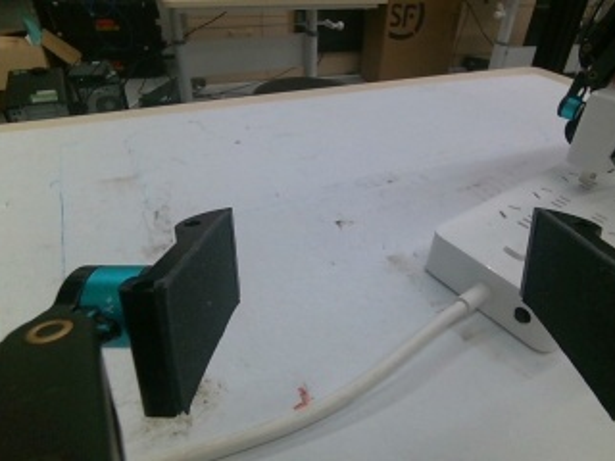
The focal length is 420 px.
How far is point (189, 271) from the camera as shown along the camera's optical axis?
8.2cm

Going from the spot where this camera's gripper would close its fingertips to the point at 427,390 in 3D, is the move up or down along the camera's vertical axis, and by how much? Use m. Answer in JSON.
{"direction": "down", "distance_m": 0.068}

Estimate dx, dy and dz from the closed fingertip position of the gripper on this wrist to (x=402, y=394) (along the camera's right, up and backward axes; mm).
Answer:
(24, -69, -77)

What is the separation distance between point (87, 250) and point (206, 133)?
0.597 ft

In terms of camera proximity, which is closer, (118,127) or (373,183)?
(373,183)

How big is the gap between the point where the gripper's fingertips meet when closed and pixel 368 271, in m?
0.146

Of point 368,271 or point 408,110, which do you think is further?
point 408,110

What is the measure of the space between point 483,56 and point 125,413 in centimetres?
295.8

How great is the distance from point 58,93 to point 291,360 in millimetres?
1499

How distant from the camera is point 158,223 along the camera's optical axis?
11.54 inches

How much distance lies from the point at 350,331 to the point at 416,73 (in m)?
2.702

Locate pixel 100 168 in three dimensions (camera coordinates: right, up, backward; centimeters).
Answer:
(-16.6, 5.1, -35.3)

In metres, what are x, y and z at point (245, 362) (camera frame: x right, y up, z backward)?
(-0.030, -0.063, -0.204)

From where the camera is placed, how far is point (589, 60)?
10.89 inches

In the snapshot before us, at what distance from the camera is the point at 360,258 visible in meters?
0.266

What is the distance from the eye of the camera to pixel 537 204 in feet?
0.870

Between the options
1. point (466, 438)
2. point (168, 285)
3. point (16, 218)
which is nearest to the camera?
point (168, 285)

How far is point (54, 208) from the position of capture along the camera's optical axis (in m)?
0.307

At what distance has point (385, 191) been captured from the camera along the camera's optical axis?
1.089ft

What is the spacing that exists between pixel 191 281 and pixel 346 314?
0.156 meters

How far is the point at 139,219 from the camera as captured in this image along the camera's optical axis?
29.7cm

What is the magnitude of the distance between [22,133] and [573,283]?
0.459 metres

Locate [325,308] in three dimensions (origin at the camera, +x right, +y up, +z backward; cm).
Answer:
(1.1, -4.3, -23.2)

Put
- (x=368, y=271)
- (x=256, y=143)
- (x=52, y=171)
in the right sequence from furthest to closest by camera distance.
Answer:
(x=256, y=143)
(x=52, y=171)
(x=368, y=271)

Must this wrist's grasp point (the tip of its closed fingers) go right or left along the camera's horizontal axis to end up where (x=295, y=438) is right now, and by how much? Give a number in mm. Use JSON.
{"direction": "left", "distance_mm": 25}

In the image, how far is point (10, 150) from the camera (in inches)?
14.72

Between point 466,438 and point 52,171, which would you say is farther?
point 52,171
